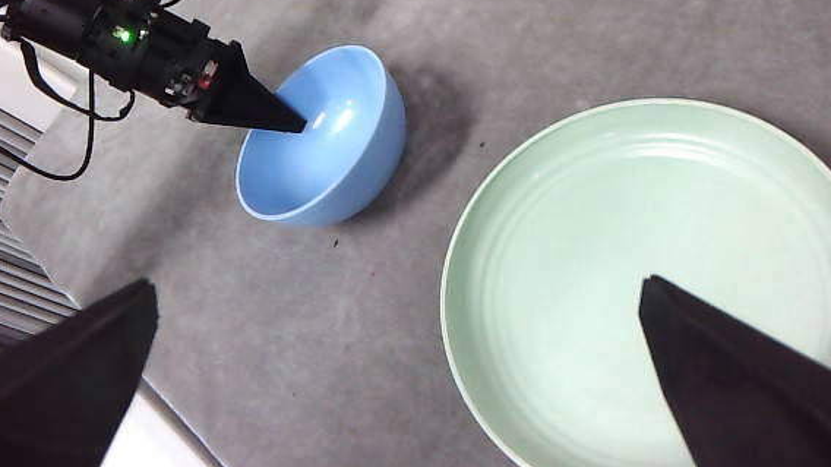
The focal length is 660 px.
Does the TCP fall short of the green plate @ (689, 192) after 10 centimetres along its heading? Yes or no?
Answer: yes
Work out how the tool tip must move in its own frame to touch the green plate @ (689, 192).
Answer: right: 15.1 centimetres / down: 7.7 centimetres / forward: 20.6 centimetres
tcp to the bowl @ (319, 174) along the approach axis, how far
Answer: roughly 33.5 centimetres
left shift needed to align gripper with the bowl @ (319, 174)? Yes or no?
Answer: yes
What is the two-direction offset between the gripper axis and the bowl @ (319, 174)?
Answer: left: 5.7 centimetres / down: 12.6 centimetres
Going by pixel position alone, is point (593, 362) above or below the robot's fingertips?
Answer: below
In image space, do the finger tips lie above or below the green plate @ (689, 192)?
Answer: below
